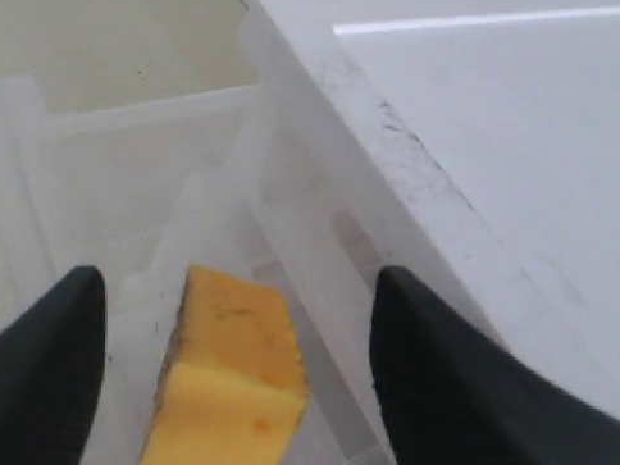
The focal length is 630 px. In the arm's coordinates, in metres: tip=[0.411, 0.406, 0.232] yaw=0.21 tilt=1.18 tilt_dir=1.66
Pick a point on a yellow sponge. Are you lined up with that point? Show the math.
Yellow sponge: at (227, 367)
Going straight down, the gripper lands: below the image
Offset right in the image ≈ -0.002 m
Offset up in the image ≈ -0.011 m, after correcting for the viewing angle (in raw pixels, the point is above the landing spot)
Image right, in the arm's axes = (cos(yaw), sin(yaw)) = (cos(0.21), sin(0.21)) = (0.978, 0.208)
Image up, in the arm's axes = (-sin(yaw), cos(yaw)) = (-0.208, 0.978)
Move = offset right · image right + offset up · image up = -0.002 · (0.978, 0.208) + (-0.011) · (-0.208, 0.978) = (0.000, -0.011) m
Target = tip + move = (0.411, 0.406) + (0.000, -0.011) = (0.411, 0.395) m
Length of the move = √(0.000² + (-0.011)²) = 0.011 m
Lined up (within 0.02 m)? 0.011 < 0.02, so yes
